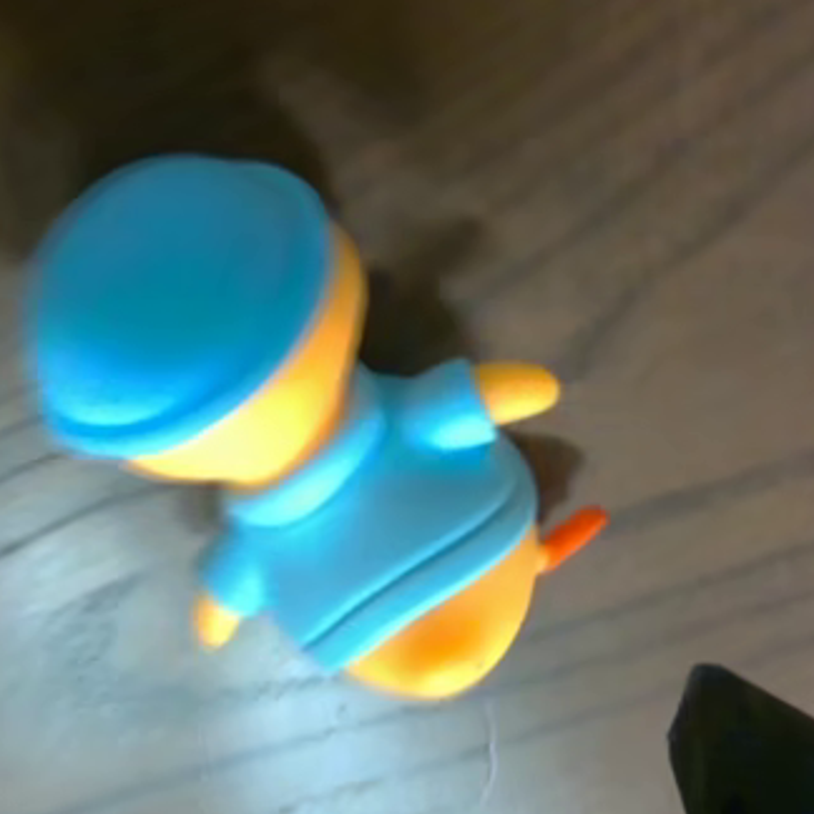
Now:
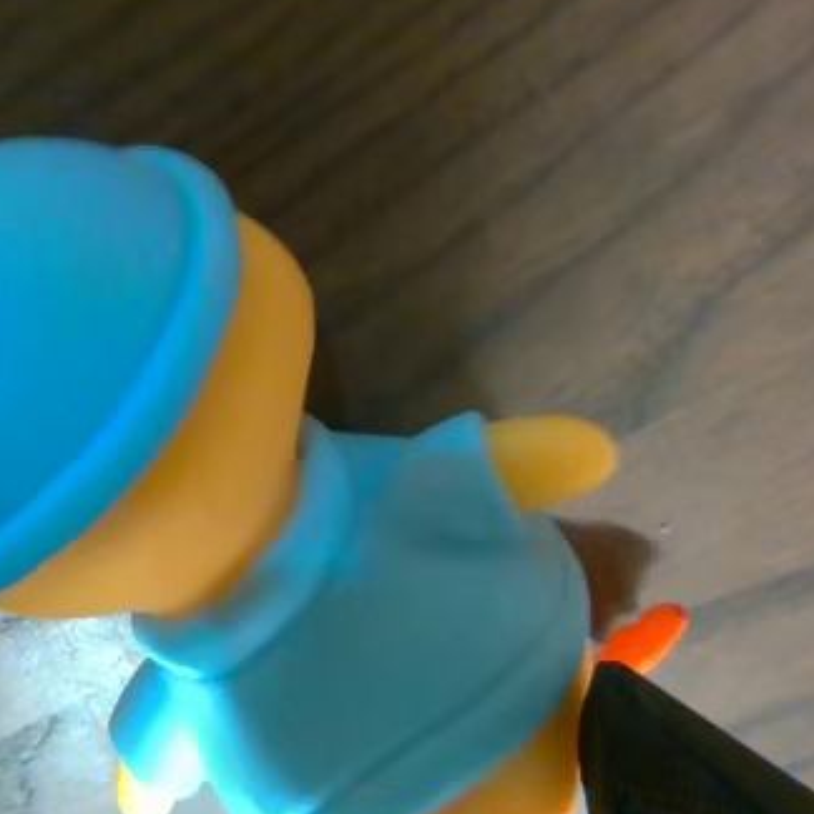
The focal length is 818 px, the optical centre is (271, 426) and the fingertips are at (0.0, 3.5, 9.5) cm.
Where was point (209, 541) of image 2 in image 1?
[289, 434]
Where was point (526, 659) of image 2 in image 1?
[488, 524]
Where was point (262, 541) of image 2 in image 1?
[320, 436]
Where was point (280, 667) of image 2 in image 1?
[335, 516]
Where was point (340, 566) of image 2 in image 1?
[370, 456]
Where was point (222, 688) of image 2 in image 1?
[295, 530]
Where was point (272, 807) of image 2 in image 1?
[311, 618]
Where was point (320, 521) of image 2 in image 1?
[359, 425]
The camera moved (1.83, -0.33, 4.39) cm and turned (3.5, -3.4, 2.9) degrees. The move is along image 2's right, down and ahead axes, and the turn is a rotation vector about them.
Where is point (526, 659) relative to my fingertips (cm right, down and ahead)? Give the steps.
Match in image 1: (488, 524)
Lens distortion: small
Corrected for the turn = (488, 524) rotated by (-3.5, 3.4, -2.9) degrees = (549, 565)
Shift in y = 565 − 659 = -94 px
Pixels from centre = 565 − 426 = 139 px
Depth = (focal length × move down − pixels from centre × move ahead) ÷ shift = (818 × (-0.33) − 139 × 4.39) ÷ (-94) = (-269.94 − 610.21) ÷ (-94) = -880.15 ÷ (-94) = 9.4 cm
Right of the camera = (x − centre x) × depth ÷ focal length = (526 − 271) × 9.4 ÷ 818 = 2.9 cm
Down from the camera = (y − centre y) × depth ÷ focal length = (659 − 426) × 9.4 ÷ 818 = 2.7 cm
Offset = (right, down, depth) − fingertips = (2.9, 2.7, 9.4) − (0.0, 3.5, 9.5) = (2.9, -0.8, -0.1) cm
If I closed now, would that point be between the fingertips? maybe
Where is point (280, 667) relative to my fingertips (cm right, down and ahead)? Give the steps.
Match in image 1: (335, 516)
Lens distortion: small
Corrected for the turn = (335, 516) rotated by (-3.5, 3.4, -2.9) degrees = (391, 563)
Shift in x = 391 − 280 = 111 px
Pixels from centre = 391 − 271 = 120 px
Depth = (focal length × move right − pixels from centre × move ahead) ÷ shift = (818 × 1.83 − 120 × 4.39) ÷ 111 = (1496.94 − 526.8) ÷ 111 = 970.14 ÷ 111 = 8.7 cm
Right of the camera = (x − centre x) × depth ÷ focal length = (280 − 271) × 8.7 ÷ 818 = 0.1 cm
Down from the camera = (y − centre y) × depth ÷ focal length = (667 − 426) × 8.7 ÷ 818 = 2.6 cm
Offset = (right, down, depth) − fingertips = (0.1, 2.6, 8.7) − (0.0, 3.5, 9.5) = (0.1, -0.9, -0.8) cm
If I closed now, would that point be between the fingertips? maybe
